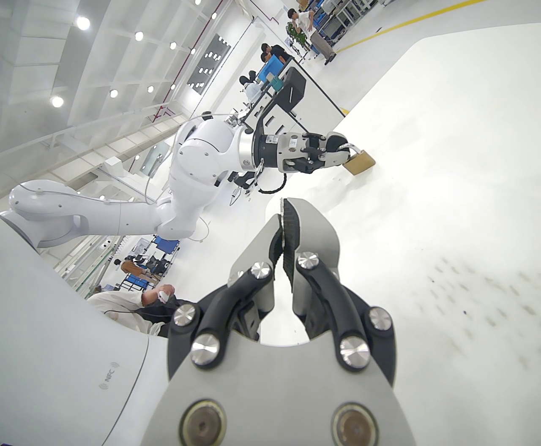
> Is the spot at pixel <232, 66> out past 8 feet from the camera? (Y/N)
Y
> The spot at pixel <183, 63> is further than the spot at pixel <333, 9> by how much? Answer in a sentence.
Depth-wise, the spot at pixel <183, 63> exceeds the spot at pixel <333, 9> by 3.2 feet.
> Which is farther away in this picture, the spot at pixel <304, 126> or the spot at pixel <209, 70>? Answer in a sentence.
Between the spot at pixel <304, 126> and the spot at pixel <209, 70>, the object deeper in the scene is the spot at pixel <209, 70>.
